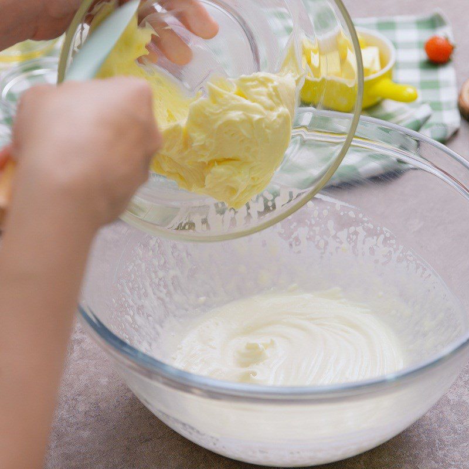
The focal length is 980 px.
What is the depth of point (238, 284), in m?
1.15
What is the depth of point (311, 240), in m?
1.15
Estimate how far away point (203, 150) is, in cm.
95.7
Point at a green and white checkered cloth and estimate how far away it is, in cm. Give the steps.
Pixel: (419, 75)
Edge pixels: (404, 16), (438, 140)
Size in pixels = √((438 - 404)² + (140 - 16)²) = 129 px
Physical size ≈ 19.0 cm
Depth = focal length × physical size / size in pixels = 980 × 19.0 / 129 = 144.3 cm
